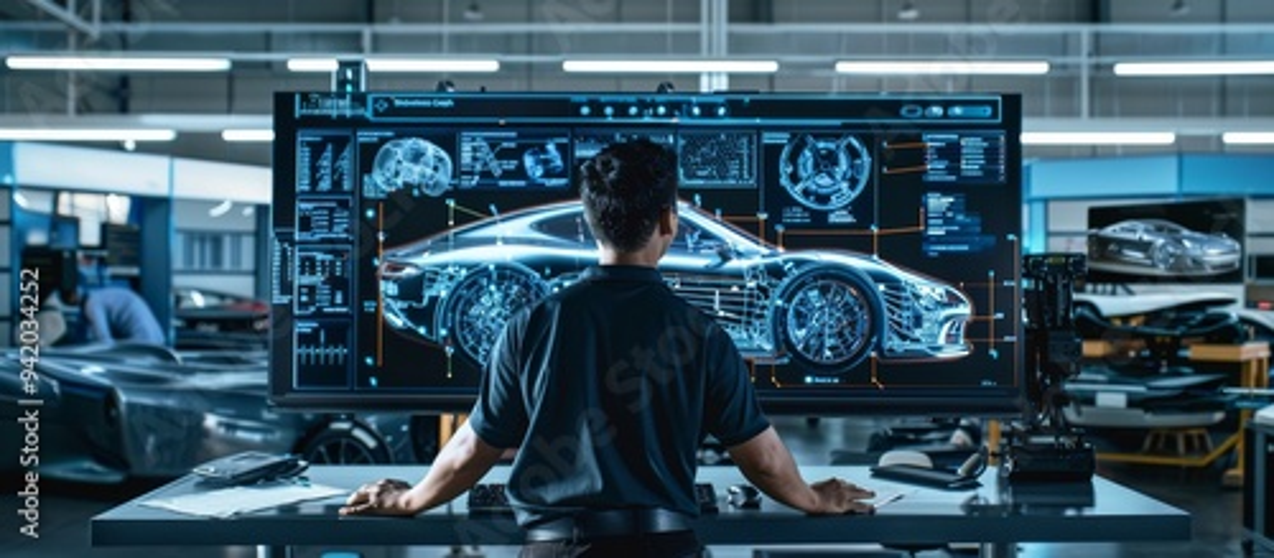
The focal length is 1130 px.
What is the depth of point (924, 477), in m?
2.220
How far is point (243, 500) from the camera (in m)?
2.029
